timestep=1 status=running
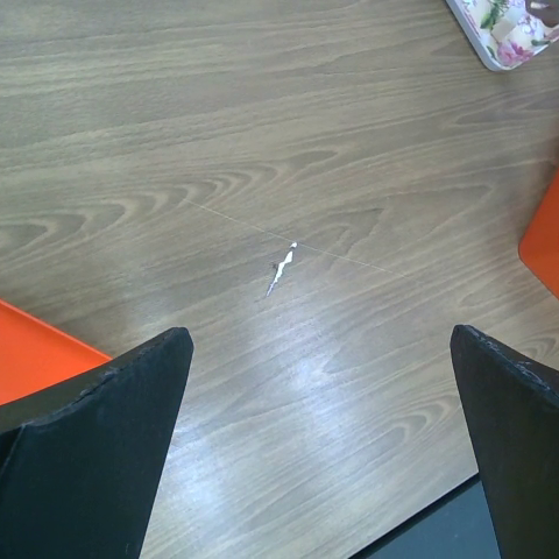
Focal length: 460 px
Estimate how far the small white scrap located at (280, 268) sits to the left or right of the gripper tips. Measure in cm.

left by 3.1

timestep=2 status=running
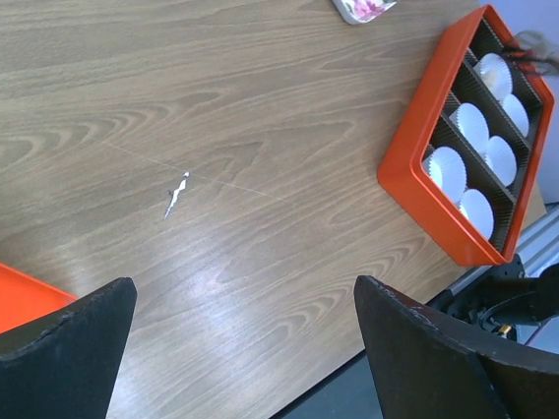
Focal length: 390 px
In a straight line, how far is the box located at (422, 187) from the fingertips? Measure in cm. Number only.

35.7

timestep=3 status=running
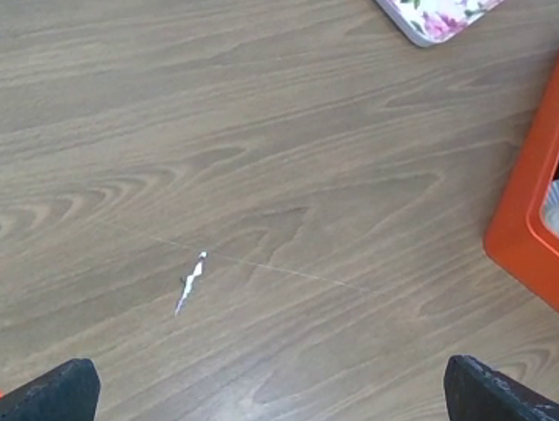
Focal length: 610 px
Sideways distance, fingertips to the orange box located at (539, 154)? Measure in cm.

right by 22.5

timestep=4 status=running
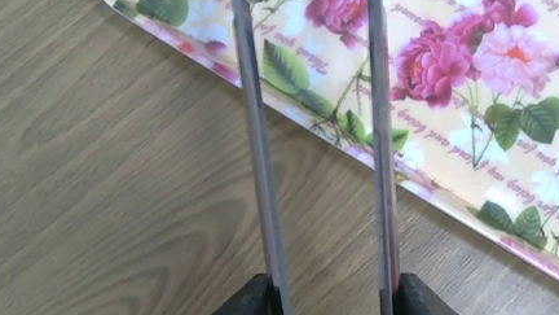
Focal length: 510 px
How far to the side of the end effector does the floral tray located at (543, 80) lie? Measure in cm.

right by 8.6

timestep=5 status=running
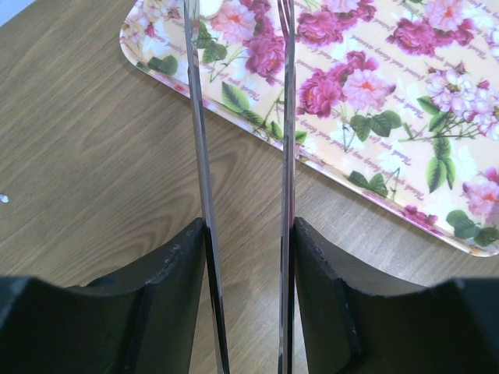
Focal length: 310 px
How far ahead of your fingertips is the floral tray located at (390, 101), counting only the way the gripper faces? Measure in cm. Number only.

10.6

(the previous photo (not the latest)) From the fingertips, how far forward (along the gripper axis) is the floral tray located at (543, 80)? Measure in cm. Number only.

9.7

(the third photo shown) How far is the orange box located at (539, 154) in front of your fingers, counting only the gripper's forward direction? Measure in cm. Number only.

33.6

